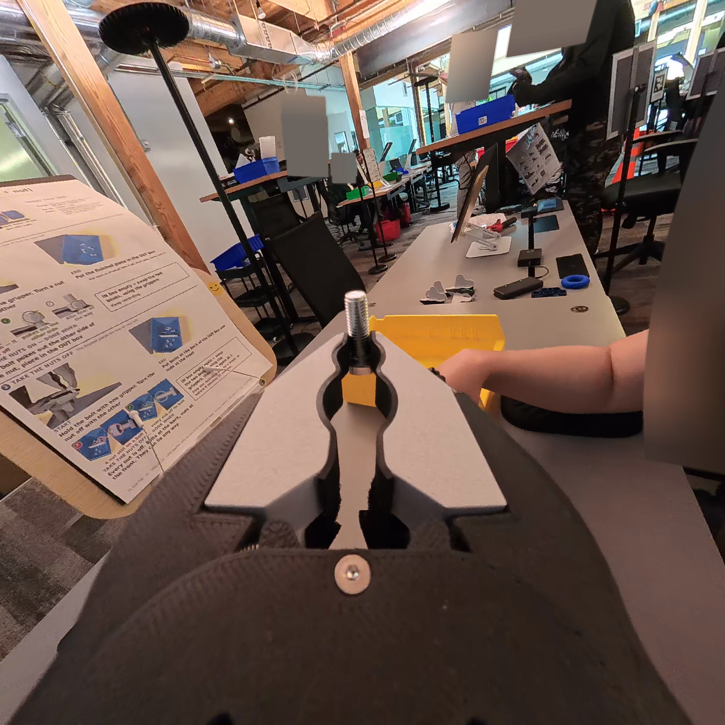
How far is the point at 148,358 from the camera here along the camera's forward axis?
422 mm

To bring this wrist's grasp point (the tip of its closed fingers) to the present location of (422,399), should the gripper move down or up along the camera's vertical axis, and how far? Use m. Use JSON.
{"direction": "down", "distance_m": 0.026}

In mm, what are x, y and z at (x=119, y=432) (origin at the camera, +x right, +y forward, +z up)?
(-303, 378, -87)

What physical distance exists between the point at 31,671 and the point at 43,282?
1.551ft

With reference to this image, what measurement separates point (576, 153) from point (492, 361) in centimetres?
213.8

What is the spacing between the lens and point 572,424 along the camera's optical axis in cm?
44.8

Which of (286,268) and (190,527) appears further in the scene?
(286,268)

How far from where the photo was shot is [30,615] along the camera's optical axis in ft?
3.971

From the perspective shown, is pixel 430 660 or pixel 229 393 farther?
pixel 229 393

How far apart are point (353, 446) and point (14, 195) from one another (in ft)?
1.987

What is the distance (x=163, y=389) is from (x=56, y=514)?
6.597 ft

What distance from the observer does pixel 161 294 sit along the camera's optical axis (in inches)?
17.86

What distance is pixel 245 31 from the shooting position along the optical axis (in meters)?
3.652

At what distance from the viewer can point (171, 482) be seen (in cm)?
6.9

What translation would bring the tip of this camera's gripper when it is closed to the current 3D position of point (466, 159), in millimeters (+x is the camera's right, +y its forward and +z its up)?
(802, 2182, 1541)

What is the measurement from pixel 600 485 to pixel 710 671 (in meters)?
0.167

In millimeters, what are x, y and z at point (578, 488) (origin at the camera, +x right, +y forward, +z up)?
(274, 386, -160)

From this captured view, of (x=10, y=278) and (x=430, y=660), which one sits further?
(x=10, y=278)

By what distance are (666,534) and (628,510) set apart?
35 mm

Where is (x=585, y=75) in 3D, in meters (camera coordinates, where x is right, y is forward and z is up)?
(1.094, 1.495, 1.410)

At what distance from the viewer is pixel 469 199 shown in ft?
3.583

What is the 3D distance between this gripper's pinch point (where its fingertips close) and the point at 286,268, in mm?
1042

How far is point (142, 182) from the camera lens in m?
2.457

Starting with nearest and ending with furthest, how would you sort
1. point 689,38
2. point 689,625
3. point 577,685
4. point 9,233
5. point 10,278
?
point 577,685, point 689,625, point 10,278, point 9,233, point 689,38

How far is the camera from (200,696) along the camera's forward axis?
0.128 feet

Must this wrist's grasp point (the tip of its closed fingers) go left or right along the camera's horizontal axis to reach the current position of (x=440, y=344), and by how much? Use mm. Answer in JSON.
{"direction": "right", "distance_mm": 174}

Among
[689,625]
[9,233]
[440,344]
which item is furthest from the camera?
[440,344]
